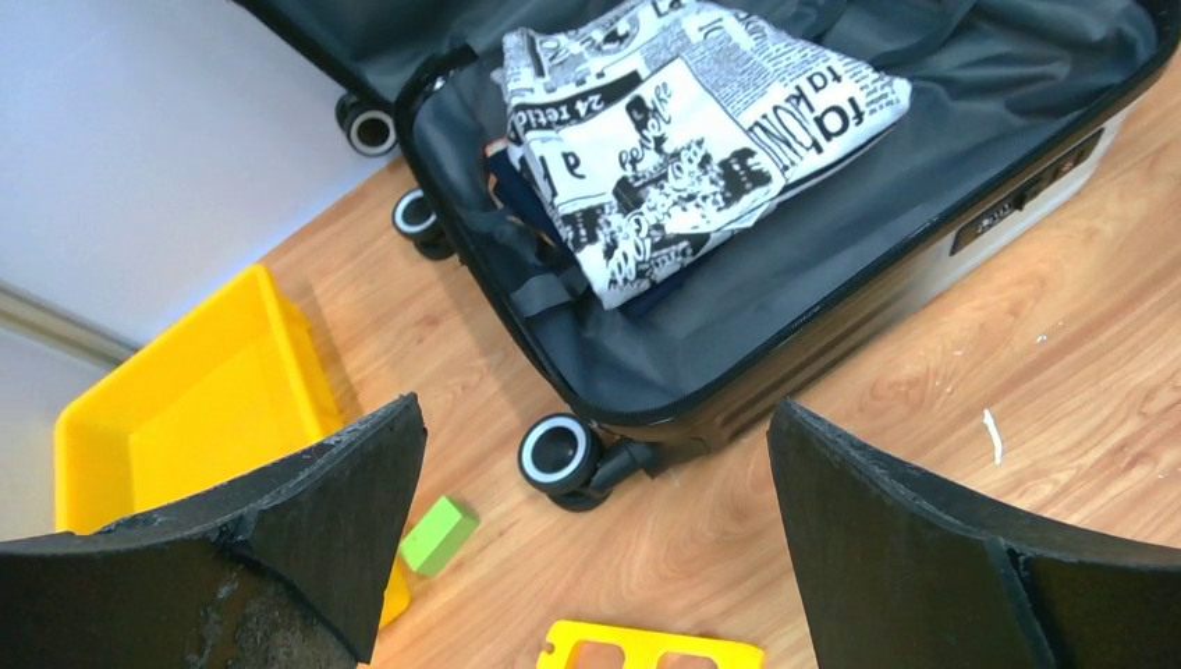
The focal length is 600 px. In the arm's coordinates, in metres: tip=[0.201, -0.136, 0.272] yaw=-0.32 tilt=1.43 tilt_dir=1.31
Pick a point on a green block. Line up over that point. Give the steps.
Green block: pixel (449, 523)
Going straight down, the gripper lands at: (747, 576)
Error right in the picture: about -0.197 m
Error up in the picture: about 0.039 m
Picture right, in the arm's axes = (cos(yaw), sin(yaw)) = (cos(-0.32), sin(-0.32)) = (0.949, -0.315)
Picture up, in the arm's axes = (-sin(yaw), cos(yaw)) = (0.315, 0.949)
Move = error right * picture right + error up * picture up = -0.197 * (0.949, -0.315) + 0.039 * (0.315, 0.949) = (-0.175, 0.099) m
Target = tip + move = (0.201, -0.136) + (-0.175, 0.099) = (0.026, -0.037) m
Length of the move = sqrt((-0.175)^2 + 0.099^2) = 0.201 m
Already lined up (within 0.02 m)? 0.201 >= 0.02, so no
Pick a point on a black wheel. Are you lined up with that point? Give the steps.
Black wheel: pixel (559, 452)
Going straight down, the gripper lands at: (747, 576)
Error right in the picture: about -0.107 m
Error up in the picture: about 0.074 m
Picture right, in the arm's axes = (cos(yaw), sin(yaw)) = (cos(-0.32), sin(-0.32)) = (0.949, -0.315)
Picture up, in the arm's axes = (-sin(yaw), cos(yaw)) = (0.315, 0.949)
Move = error right * picture right + error up * picture up = -0.107 * (0.949, -0.315) + 0.074 * (0.315, 0.949) = (-0.078, 0.104) m
Target = tip + move = (0.201, -0.136) + (-0.078, 0.104) = (0.123, -0.032) m
Length of the move = sqrt((-0.078)^2 + 0.104^2) = 0.130 m
Lined up (within 0.02 m)? 0.130 >= 0.02, so no
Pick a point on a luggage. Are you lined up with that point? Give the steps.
Luggage: pixel (1031, 70)
Going straight down, the gripper lands at: (747, 576)
Error right in the picture: about 0.228 m
Error up in the picture: about 0.297 m
Picture right, in the arm's axes = (cos(yaw), sin(yaw)) = (cos(-0.32), sin(-0.32)) = (0.949, -0.315)
Picture up, in the arm's axes = (-sin(yaw), cos(yaw)) = (0.315, 0.949)
Move = error right * picture right + error up * picture up = 0.228 * (0.949, -0.315) + 0.297 * (0.315, 0.949) = (0.310, 0.210) m
Target = tip + move = (0.201, -0.136) + (0.310, 0.210) = (0.511, 0.074) m
Length of the move = sqrt(0.310^2 + 0.210^2) = 0.374 m
Lined up (within 0.02 m)? 0.374 >= 0.02, so no
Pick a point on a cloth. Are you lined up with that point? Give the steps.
Cloth: pixel (687, 114)
Going straight down, the gripper lands at: (747, 576)
Error right in the picture: about 0.006 m, after correcting for the viewing angle (in raw pixels, the point is left of the landing spot)
Error up in the picture: about 0.285 m
Picture right, in the arm's axes = (cos(yaw), sin(yaw)) = (cos(-0.32), sin(-0.32)) = (0.949, -0.315)
Picture up, in the arm's axes = (-sin(yaw), cos(yaw)) = (0.315, 0.949)
Move = error right * picture right + error up * picture up = 0.006 * (0.949, -0.315) + 0.285 * (0.315, 0.949) = (0.095, 0.269) m
Target = tip + move = (0.201, -0.136) + (0.095, 0.269) = (0.296, 0.133) m
Length of the move = sqrt(0.095^2 + 0.269^2) = 0.285 m
Lined up (within 0.02 m)? 0.285 >= 0.02, so no
